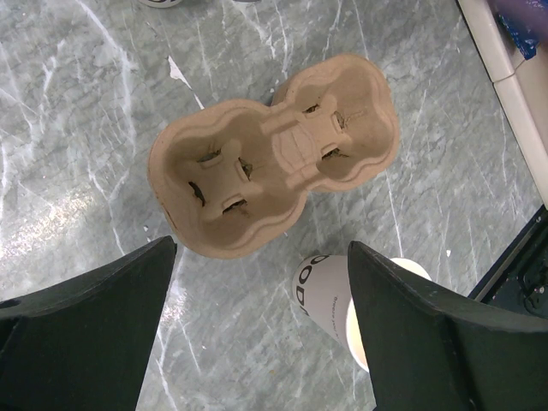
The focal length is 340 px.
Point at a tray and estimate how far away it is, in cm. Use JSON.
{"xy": [274, 163], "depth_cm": 26.0}
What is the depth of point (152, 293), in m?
0.125
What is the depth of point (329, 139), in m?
0.321
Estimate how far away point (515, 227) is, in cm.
49.2
